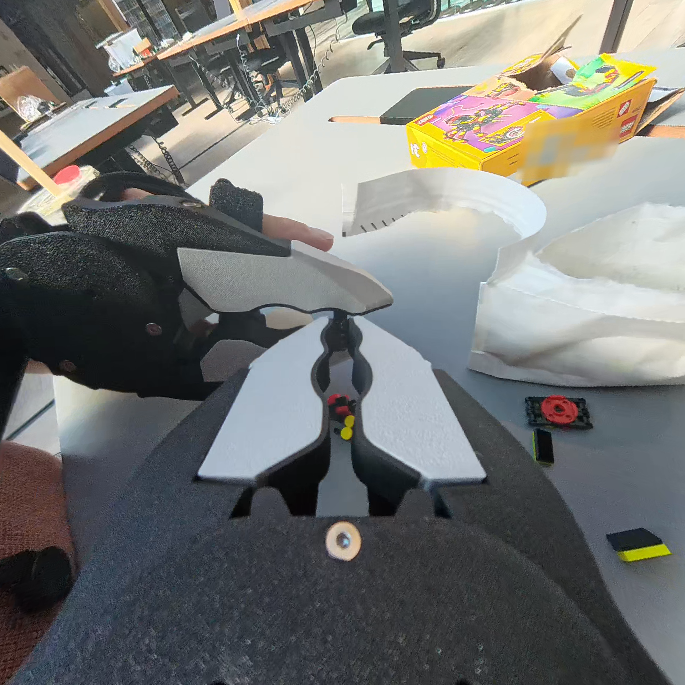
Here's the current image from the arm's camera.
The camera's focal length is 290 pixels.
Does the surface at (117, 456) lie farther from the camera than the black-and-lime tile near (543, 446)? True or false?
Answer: true
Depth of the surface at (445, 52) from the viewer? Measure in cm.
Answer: 257.9 cm
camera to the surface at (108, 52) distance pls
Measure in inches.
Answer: 159.5 in
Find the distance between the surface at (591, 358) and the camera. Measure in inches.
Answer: 5.7 in
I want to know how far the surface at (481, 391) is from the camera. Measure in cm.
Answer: 18.5 cm
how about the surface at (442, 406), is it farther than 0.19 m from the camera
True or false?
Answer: false
